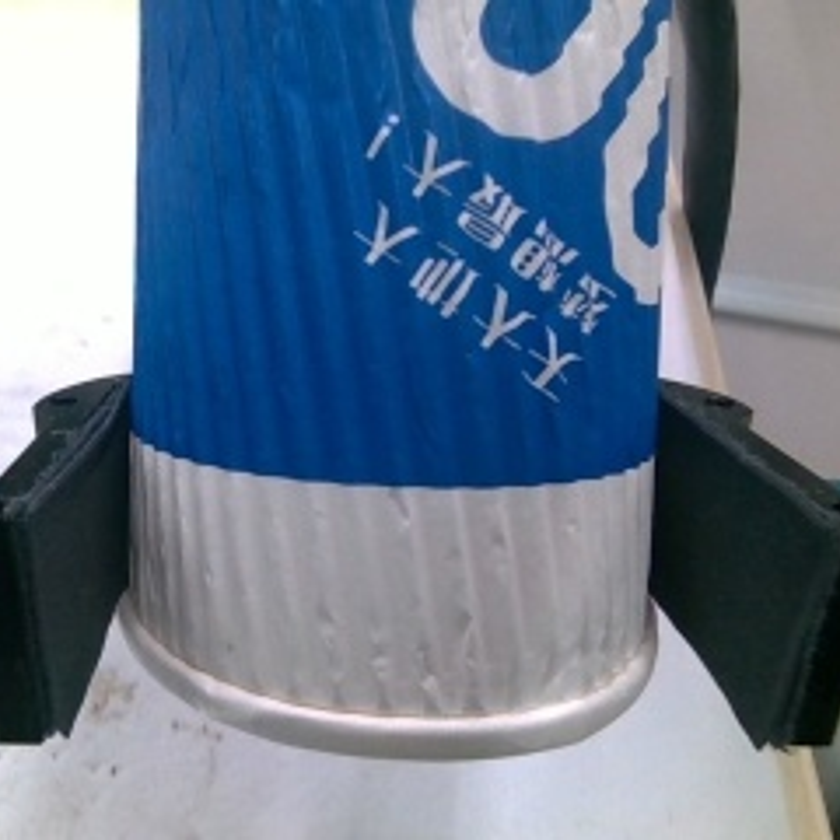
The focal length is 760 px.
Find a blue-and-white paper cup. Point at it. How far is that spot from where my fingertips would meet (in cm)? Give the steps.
Where the fingertips would meet: pixel (376, 469), depth ≈ 11.4 cm
Blue-and-white paper cup: pixel (400, 162), depth ≈ 6.6 cm
Ahead = object depth − fingertip depth = 6.6 − 11.4 = -4.8 cm
Right of the fingertips ≈ -0.2 cm
Down from the fingertips ≈ -3.0 cm
Straight-line distance = √(ahead² + right² + down²) = √((-4.8)² + (-0.2)² + (-3.0)²) = 5.7 cm
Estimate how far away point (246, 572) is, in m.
0.07
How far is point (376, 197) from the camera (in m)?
0.07
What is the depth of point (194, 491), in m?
0.08
